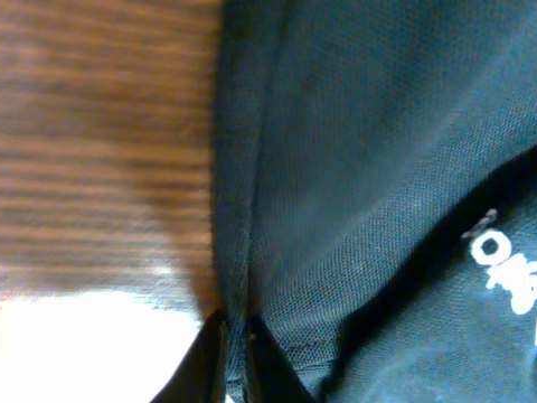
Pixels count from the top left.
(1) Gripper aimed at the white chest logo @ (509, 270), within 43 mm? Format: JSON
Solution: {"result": false}
